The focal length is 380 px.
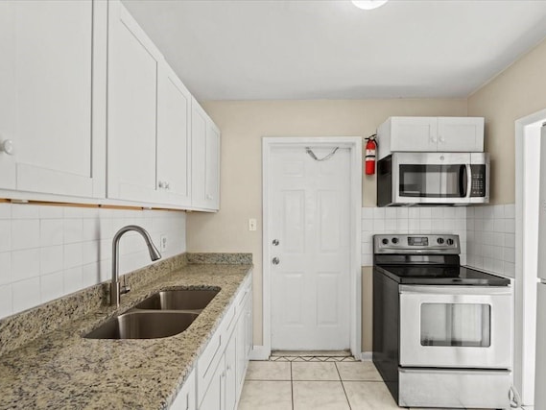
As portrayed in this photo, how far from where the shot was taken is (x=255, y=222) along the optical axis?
11.4 ft

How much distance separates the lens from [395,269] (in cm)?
308

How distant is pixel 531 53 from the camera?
241 centimetres

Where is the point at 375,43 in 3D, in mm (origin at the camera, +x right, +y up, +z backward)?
(635, 996, -2337)

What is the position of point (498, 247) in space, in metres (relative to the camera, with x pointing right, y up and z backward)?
(1.68, -0.32, -2.80)

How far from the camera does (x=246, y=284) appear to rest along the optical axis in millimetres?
2948

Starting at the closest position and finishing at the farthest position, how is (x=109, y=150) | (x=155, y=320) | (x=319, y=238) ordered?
(x=109, y=150) → (x=155, y=320) → (x=319, y=238)

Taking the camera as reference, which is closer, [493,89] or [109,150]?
[109,150]

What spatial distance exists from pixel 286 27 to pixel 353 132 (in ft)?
4.86

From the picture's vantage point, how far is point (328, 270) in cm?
360

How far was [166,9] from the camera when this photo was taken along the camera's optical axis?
1.98 metres

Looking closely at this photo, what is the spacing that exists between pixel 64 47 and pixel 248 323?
8.09 ft

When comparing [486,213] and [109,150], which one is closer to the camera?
[109,150]

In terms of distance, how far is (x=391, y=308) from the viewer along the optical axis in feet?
9.25

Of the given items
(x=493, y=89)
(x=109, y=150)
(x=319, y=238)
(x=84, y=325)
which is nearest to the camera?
(x=109, y=150)

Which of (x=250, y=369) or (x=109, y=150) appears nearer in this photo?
(x=109, y=150)

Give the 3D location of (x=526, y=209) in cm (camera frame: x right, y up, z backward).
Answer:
(169, -3, -250)

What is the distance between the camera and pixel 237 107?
3512 mm

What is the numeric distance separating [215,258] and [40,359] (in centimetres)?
226

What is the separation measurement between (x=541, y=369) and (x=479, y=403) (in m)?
1.53

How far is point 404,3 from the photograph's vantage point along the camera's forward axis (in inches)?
74.8

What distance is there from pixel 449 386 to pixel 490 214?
1.31m

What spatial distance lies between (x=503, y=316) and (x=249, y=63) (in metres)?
2.45
